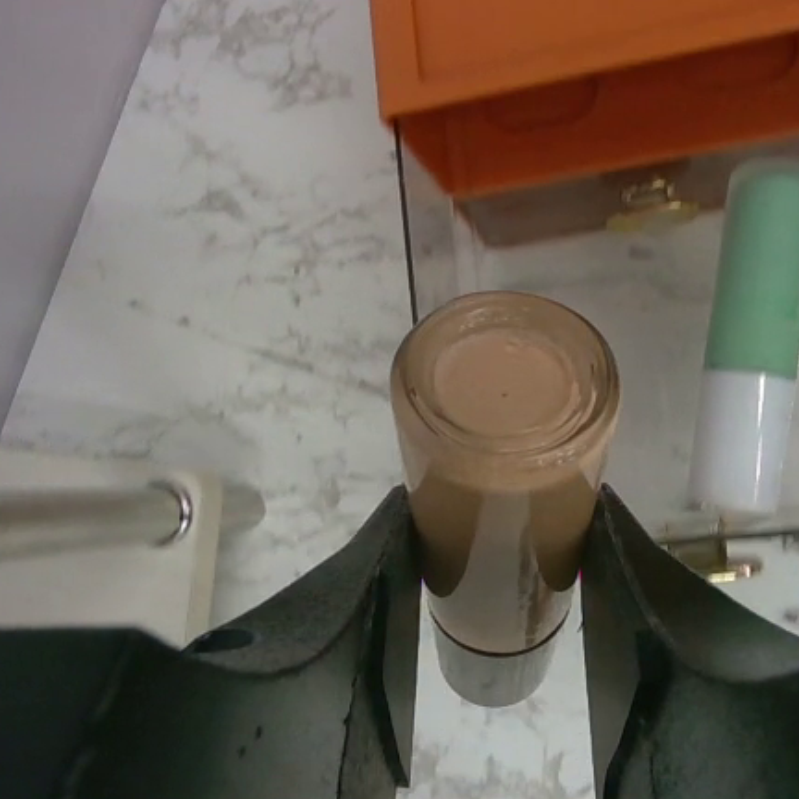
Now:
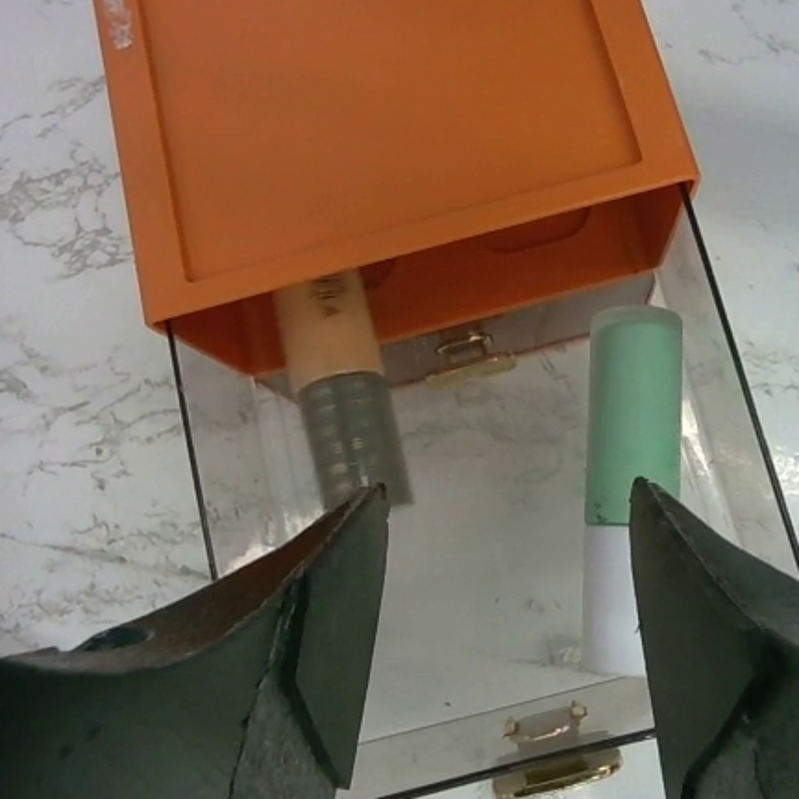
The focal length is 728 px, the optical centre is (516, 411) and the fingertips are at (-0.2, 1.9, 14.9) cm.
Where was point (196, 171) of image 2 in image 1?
out of view
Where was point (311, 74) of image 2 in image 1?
out of view
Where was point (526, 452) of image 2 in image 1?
[691, 311]
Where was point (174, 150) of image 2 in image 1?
out of view
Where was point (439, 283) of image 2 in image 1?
[634, 118]
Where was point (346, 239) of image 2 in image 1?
[564, 47]
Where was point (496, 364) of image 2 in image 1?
[676, 213]
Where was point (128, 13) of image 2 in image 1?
out of view
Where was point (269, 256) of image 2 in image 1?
[490, 59]
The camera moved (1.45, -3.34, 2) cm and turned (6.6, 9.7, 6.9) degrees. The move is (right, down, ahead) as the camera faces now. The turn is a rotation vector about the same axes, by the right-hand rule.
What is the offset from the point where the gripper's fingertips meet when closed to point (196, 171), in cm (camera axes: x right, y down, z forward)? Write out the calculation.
In image 1: out of view, so can't triangulate
Depth by eye ≈ 21.4 cm
Right of the camera ≈ -9.5 cm
Down from the camera ≈ -7.2 cm
Offset = (right, down, depth) - fingertips = (-9.5, -7.2, 21.4) - (-0.2, 1.9, 14.9) = (-9.3, -9.1, 6.5) cm
Between the fingers? no
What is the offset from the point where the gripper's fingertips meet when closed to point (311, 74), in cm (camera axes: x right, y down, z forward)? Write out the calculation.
In image 1: out of view, so can't triangulate
Depth by eye ≈ 21.9 cm
Right of the camera = (x - centre x) · depth / focal length = (311 - 516) · 21.9 / 728 = -6.2 cm
Down from the camera = (y - centre y) · depth / focal length = (74 - 411) · 21.9 / 728 = -10.1 cm
Offset = (right, down, depth) - fingertips = (-6.2, -10.1, 21.9) - (-0.2, 1.9, 14.9) = (-6.0, -12.0, 7.0) cm
Between the fingers? no
